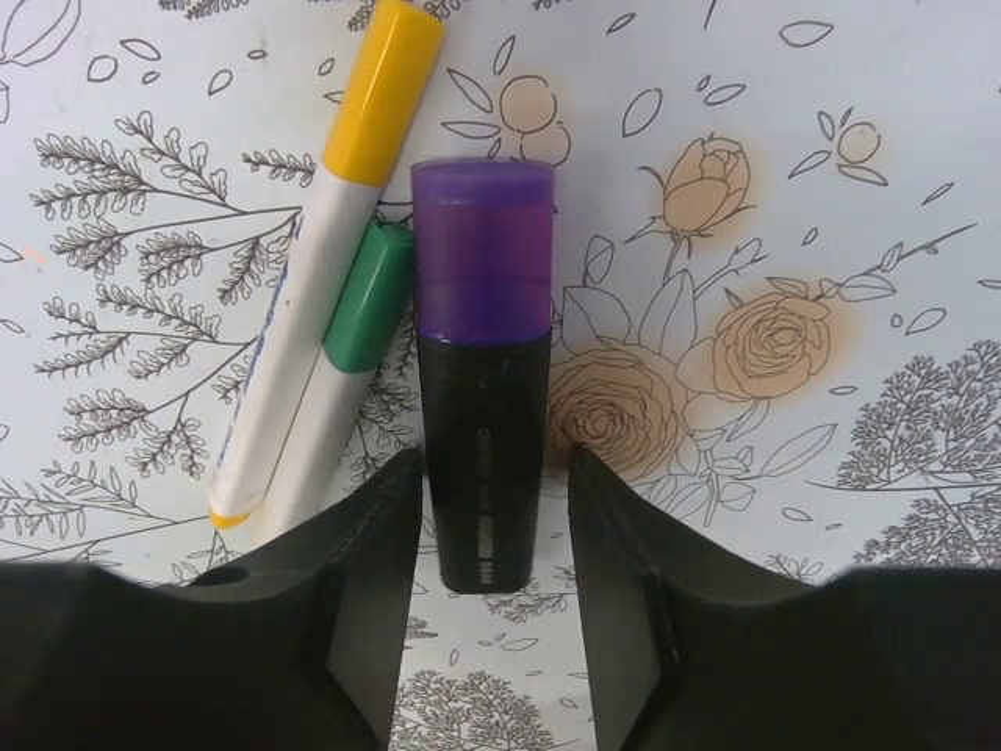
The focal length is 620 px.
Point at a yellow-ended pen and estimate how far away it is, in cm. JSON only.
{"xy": [401, 46], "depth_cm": 10.1}
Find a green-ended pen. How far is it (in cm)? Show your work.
Position in the image: (377, 290)
Edge pixels: (310, 378), (365, 398)
Span in the image = sqrt((365 - 310)^2 + (398 - 378)^2) = 59 px
Actual span ≈ 1.2 cm
Distance from the camera = focal length * actual span / span in the image = 620 * 1.2 / 59 = 12.6 cm
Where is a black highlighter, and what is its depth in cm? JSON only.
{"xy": [480, 210], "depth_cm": 10.4}
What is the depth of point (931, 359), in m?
0.138
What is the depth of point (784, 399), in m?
0.143
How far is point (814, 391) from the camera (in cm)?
14.2
